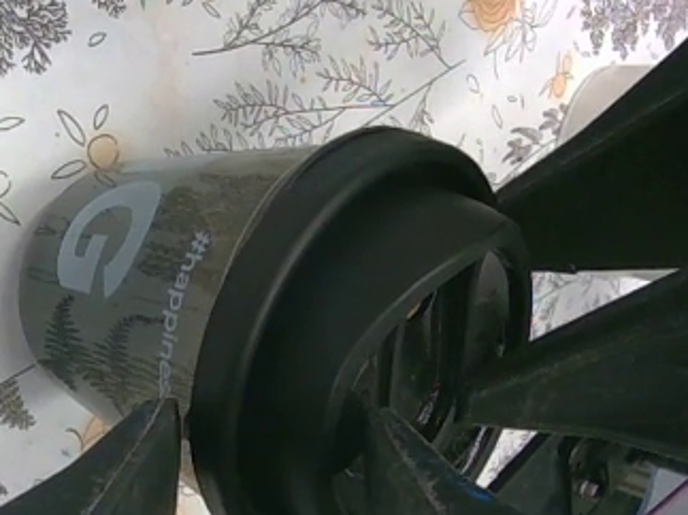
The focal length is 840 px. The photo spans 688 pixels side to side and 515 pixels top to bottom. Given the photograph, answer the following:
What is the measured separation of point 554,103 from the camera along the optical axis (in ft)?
1.333

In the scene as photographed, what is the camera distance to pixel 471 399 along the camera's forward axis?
16.8cm

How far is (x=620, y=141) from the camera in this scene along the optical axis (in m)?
0.179

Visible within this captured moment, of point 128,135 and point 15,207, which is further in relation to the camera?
point 128,135

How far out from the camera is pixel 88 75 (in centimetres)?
21.4

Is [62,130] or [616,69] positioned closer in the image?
[62,130]

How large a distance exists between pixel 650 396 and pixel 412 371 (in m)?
0.046

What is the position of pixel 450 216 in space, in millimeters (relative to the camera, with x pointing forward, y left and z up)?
(153, -19, 7)

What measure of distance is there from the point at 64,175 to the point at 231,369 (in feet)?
0.334

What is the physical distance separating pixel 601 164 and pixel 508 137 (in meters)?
0.198

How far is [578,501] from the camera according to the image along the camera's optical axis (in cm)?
49.6

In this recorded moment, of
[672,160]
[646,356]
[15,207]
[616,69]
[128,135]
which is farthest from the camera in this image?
[616,69]

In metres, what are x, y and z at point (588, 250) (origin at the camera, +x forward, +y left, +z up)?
(0.201, -0.057, 0.001)

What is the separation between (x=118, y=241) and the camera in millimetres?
174

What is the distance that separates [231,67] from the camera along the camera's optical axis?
0.250 metres

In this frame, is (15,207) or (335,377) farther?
(15,207)

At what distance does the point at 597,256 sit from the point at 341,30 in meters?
0.127

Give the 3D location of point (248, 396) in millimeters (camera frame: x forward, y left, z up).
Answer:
(137, 16, -23)

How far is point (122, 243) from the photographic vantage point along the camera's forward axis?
0.172 metres

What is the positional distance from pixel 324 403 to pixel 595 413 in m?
0.064

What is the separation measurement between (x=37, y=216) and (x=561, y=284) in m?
0.304

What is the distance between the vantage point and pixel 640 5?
459 millimetres

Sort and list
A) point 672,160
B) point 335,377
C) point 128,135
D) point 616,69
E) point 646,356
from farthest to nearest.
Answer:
point 616,69
point 128,135
point 672,160
point 646,356
point 335,377
